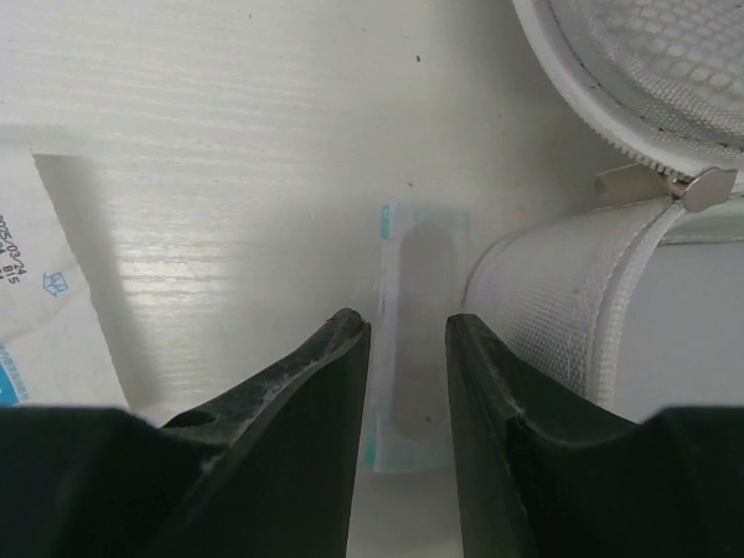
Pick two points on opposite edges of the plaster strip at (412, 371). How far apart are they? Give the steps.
Real size ≈ 9.3 cm
Opposite edges: (405, 472), (426, 204)
Size in the image = √((426 - 405)² + (472 - 204)²) = 269 px
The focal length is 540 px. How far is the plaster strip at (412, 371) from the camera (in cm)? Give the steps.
Distance = focal length × real size / size in the image = 540 × 9.3 / 269 = 18.7 cm
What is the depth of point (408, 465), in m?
0.183
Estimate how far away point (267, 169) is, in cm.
17.5
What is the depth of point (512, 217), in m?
0.196
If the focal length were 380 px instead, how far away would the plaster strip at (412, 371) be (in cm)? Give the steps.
Distance = focal length × real size / size in the image = 380 × 9.3 / 269 = 13.1 cm
